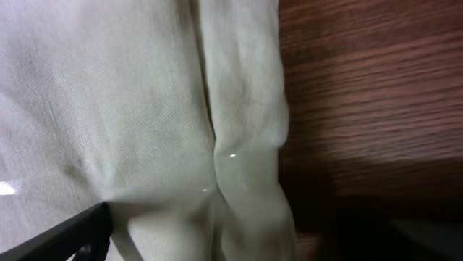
1. What's the tool-frame vertical offset between the gripper's line and the cream cloth at [143, 113]? Give it in metres.
up: 0.034
2. State the lateral offset of the cream cloth at [143, 113] with respect to the gripper tips. Give it in metres.
left: 0.039
3. How far is it, along the gripper's heading, from the fingertips to the cream cloth at [143, 113]? Give it in metres. Digits only.
0.028
